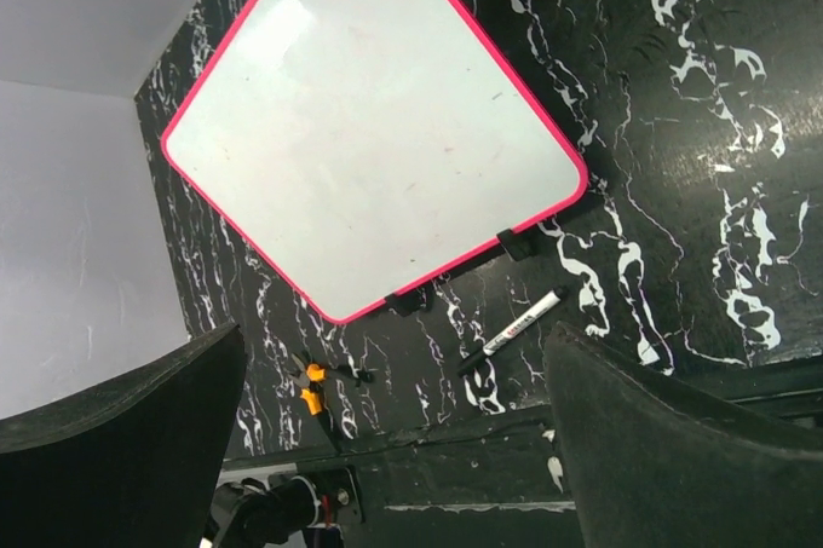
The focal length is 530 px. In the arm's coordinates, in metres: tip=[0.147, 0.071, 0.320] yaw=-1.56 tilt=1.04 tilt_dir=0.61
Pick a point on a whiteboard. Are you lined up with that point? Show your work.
Whiteboard: pixel (366, 139)
Where the gripper would land if lowered straight down: (689, 259)
Offset right in the image ~ -0.224 m
Offset up in the image ~ 0.098 m
Image right, in the arm's axes = (cos(yaw), sin(yaw)) = (cos(-1.56), sin(-1.56)) = (0.011, -1.000)
Image up, in the arm's axes = (-sin(yaw), cos(yaw)) = (1.000, 0.011)
Move = offset right * image right + offset up * image up = -0.224 * (0.011, -1.000) + 0.098 * (1.000, 0.011) = (0.096, 0.225) m
Target = tip + move = (0.147, 0.071) + (0.096, 0.225) = (0.243, 0.296) m
Length of the move = sqrt(0.096**2 + 0.225**2) = 0.245 m
Lined up (within 0.02 m)? 0.245 >= 0.02, so no
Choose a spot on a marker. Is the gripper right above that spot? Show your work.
Marker: pixel (560, 293)
Where the gripper would land if lowered straight down: (689, 259)
Offset right in the image ~ -0.096 m
Offset up in the image ~ -0.032 m
Image right, in the arm's axes = (cos(yaw), sin(yaw)) = (cos(-1.56), sin(-1.56)) = (0.011, -1.000)
Image up, in the arm's axes = (-sin(yaw), cos(yaw)) = (1.000, 0.011)
Move = offset right * image right + offset up * image up = -0.096 * (0.011, -1.000) + (-0.032) * (1.000, 0.011) = (-0.033, 0.096) m
Target = tip + move = (0.147, 0.071) + (-0.033, 0.096) = (0.114, 0.167) m
Length of the move = sqrt((-0.033)**2 + 0.096**2) = 0.102 m
Lined up (within 0.02 m)? 0.102 >= 0.02, so no
